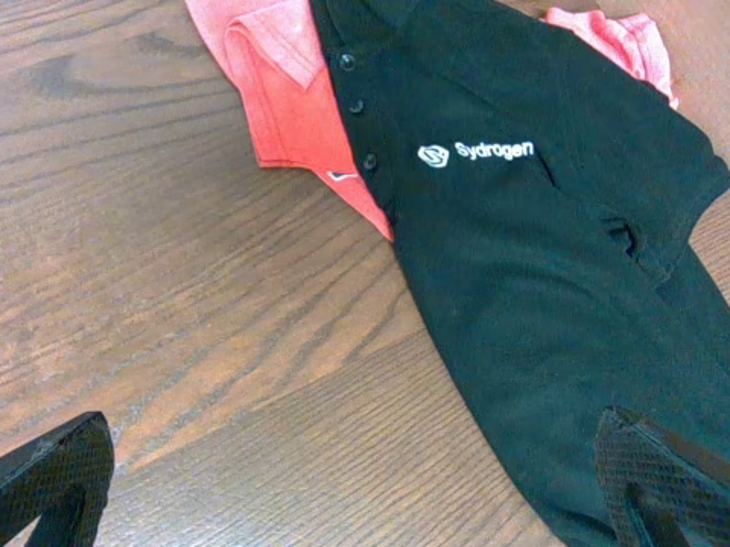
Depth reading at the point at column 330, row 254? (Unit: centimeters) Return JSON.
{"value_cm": 33.8}
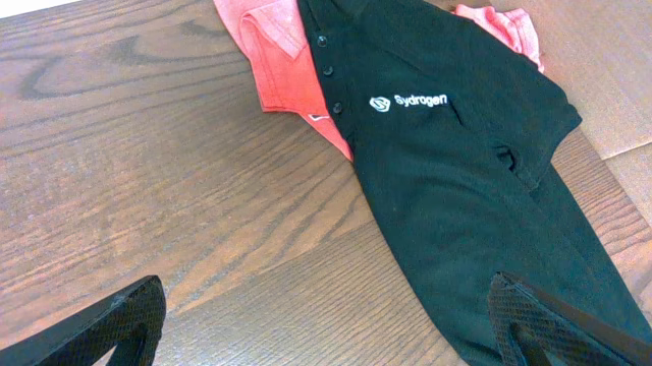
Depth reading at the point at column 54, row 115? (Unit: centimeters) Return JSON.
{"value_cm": 31.5}
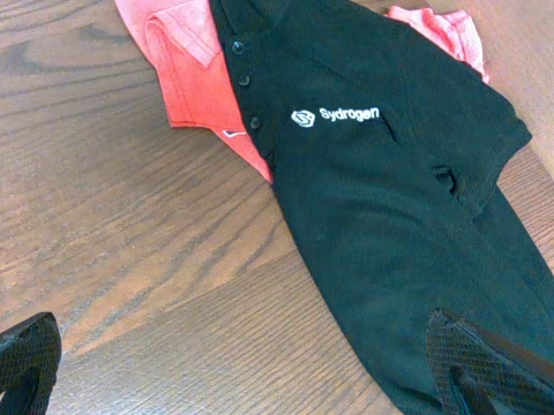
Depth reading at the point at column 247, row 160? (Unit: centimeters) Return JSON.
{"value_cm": 34.6}
